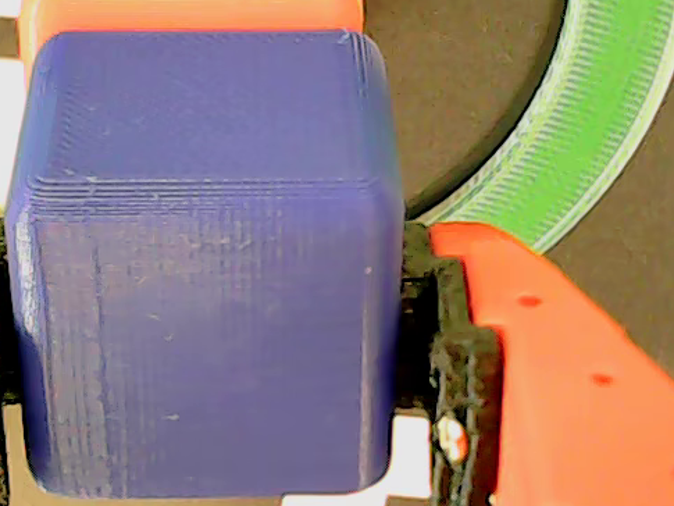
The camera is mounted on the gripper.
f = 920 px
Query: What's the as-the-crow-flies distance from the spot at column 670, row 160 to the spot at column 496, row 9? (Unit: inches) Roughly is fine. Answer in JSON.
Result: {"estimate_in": 1}
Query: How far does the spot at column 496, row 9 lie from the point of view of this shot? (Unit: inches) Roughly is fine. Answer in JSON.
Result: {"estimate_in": 4}
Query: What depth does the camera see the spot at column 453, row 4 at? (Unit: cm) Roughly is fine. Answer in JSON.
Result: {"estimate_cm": 10}
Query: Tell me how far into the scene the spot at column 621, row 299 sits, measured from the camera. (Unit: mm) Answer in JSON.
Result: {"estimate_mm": 115}
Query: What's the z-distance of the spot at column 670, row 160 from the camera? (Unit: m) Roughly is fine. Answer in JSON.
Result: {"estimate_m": 0.11}
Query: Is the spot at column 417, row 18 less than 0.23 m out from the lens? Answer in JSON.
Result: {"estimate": true}
